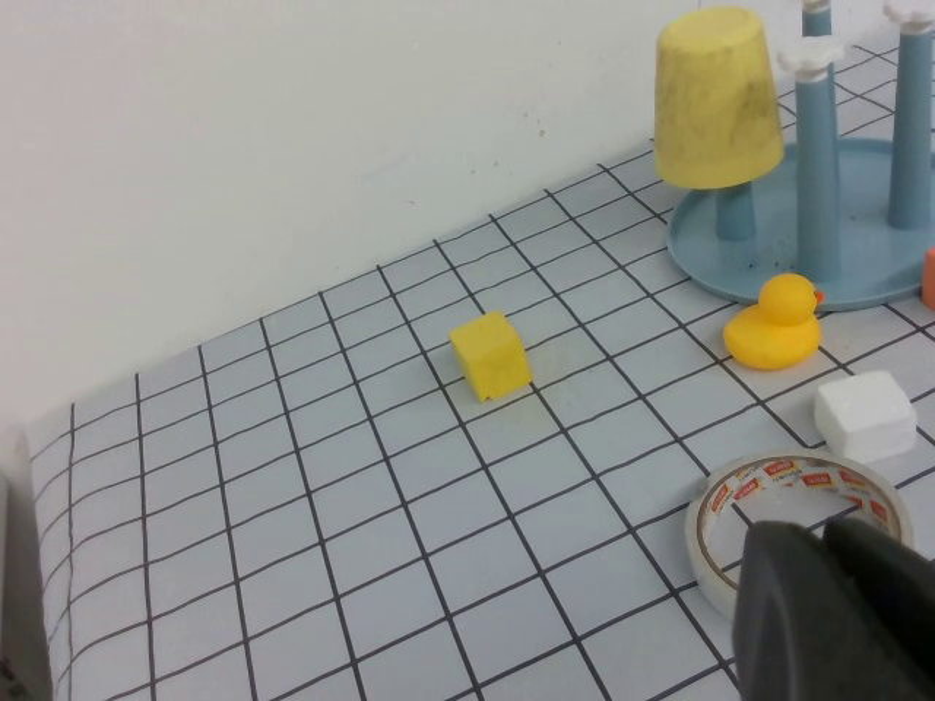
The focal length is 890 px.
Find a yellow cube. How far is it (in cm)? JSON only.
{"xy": [488, 346], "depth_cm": 51.3}
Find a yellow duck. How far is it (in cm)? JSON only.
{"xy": [775, 335], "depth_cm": 47.8}
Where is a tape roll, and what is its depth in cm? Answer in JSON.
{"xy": [804, 470], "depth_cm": 41.7}
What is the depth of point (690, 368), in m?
0.506
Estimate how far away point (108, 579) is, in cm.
50.1
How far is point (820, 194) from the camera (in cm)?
50.1
